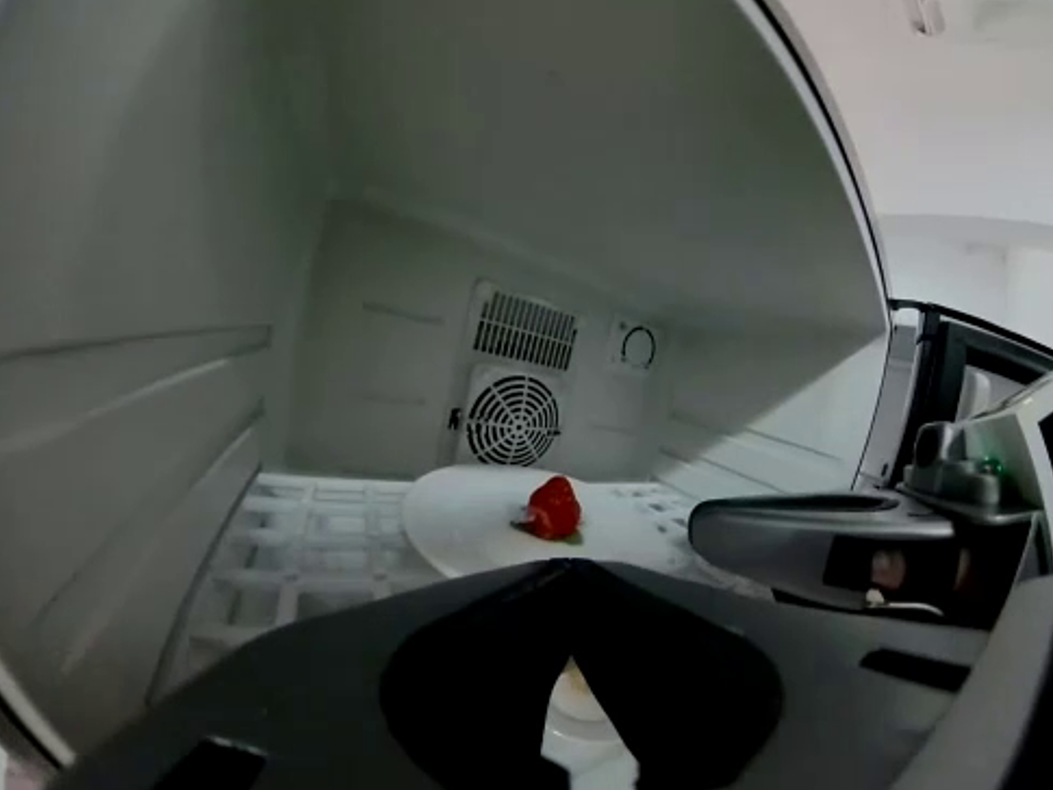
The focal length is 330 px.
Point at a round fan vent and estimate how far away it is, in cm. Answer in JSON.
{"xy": [515, 422], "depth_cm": 25.3}
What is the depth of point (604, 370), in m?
0.302
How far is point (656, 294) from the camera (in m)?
0.259
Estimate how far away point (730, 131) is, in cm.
7.9
